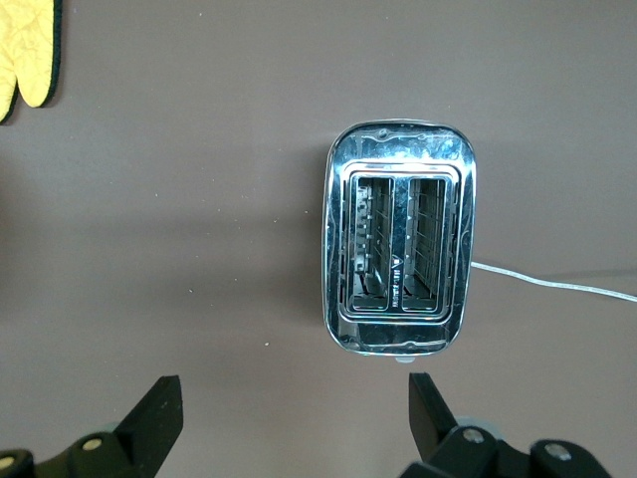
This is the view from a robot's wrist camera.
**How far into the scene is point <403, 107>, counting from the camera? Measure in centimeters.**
Roughly 54.5 cm from the viewpoint.

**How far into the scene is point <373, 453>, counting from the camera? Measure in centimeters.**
Roughly 63.9 cm from the viewpoint.

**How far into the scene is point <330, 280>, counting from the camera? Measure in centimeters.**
Roughly 40.9 cm from the viewpoint.

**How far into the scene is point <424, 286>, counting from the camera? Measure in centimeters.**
Roughly 48.1 cm from the viewpoint.

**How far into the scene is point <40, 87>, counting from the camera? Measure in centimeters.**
Roughly 53.1 cm from the viewpoint.

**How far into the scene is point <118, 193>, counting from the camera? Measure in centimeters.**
Roughly 57.5 cm from the viewpoint.

